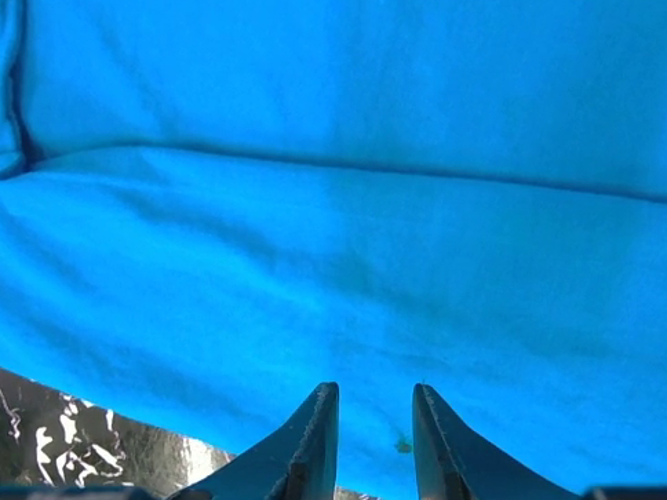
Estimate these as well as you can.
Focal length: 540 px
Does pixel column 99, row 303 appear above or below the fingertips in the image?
above
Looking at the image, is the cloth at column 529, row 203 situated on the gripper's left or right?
right
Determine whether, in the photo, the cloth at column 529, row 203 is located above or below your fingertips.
above
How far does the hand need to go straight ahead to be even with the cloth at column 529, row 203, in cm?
~3.6cm
